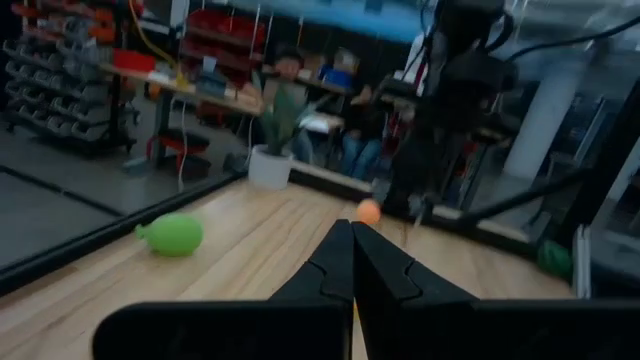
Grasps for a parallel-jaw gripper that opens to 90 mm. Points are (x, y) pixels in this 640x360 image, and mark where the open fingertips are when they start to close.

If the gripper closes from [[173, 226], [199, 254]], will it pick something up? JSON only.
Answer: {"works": true}

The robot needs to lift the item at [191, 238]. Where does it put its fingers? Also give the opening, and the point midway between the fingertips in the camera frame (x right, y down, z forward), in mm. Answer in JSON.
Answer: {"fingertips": [[136, 244], [207, 239]], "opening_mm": 90, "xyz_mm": [-202, 80, 438]}

